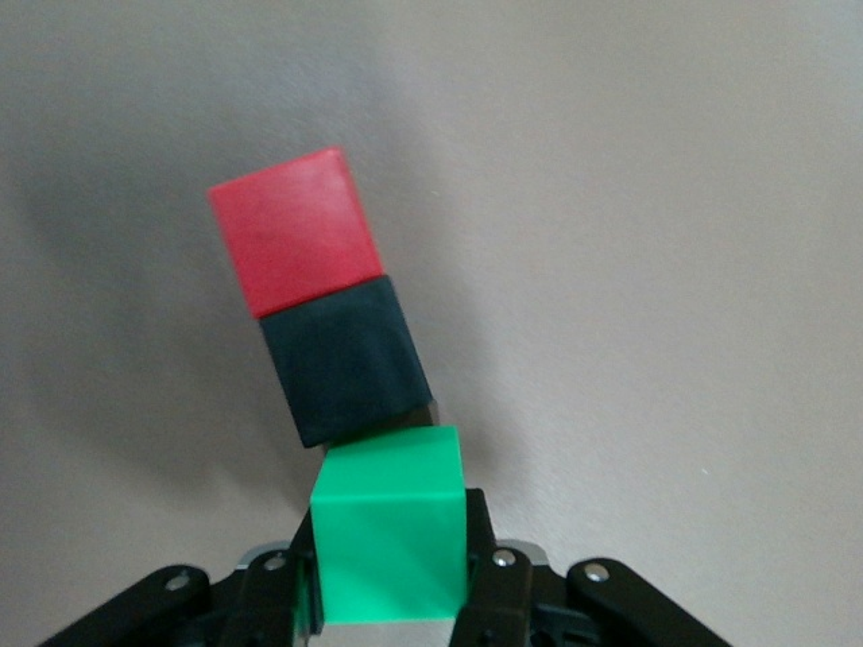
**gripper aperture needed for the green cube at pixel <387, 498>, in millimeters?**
35 mm

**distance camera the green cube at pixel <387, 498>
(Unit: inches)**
4.7 in

